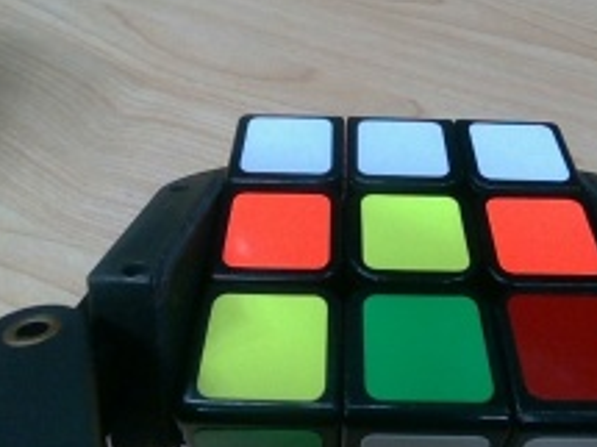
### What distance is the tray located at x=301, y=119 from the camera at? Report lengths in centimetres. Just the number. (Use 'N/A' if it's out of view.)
N/A

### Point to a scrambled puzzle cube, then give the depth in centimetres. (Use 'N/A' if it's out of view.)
x=415, y=273, 7.6 centimetres

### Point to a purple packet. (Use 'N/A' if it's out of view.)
N/A

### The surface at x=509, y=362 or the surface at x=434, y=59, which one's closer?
surface at x=509, y=362

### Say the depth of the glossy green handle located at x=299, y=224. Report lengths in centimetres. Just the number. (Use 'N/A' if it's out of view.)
N/A

